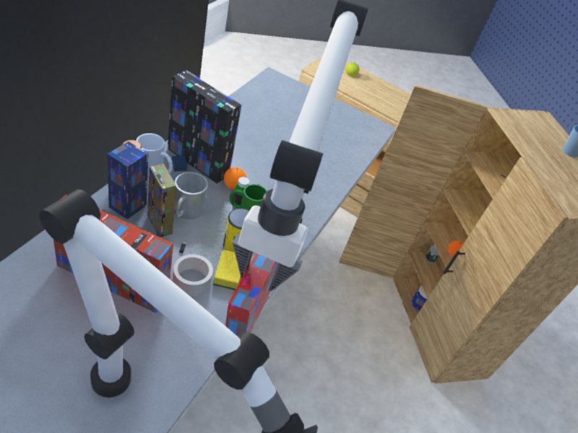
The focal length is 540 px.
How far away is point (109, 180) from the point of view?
1395 millimetres

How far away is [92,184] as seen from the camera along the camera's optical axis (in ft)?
6.688

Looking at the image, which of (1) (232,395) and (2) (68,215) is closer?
(2) (68,215)

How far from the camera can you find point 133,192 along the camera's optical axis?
4.611 feet

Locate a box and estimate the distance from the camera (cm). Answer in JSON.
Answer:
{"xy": [251, 295], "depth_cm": 92.7}

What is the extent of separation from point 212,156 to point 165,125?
82.5 centimetres

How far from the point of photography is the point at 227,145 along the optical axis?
60.73 inches

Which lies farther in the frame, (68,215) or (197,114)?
(197,114)

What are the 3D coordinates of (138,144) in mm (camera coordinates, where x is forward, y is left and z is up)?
(1469, 407, 194)

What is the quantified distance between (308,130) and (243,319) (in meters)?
0.332

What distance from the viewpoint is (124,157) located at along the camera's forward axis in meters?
1.341

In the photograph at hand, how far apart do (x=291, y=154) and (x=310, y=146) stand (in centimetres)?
4.7

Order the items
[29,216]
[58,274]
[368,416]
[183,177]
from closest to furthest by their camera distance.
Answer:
[58,274]
[183,177]
[29,216]
[368,416]

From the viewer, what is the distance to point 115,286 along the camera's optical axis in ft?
4.142

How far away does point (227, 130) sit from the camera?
1.496 m

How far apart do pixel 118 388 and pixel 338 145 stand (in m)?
1.119

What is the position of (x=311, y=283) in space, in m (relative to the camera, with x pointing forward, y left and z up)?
(2.322, -0.097, -0.285)

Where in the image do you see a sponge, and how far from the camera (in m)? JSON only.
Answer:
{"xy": [227, 271], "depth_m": 1.360}

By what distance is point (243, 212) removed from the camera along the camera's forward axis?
4.615 ft
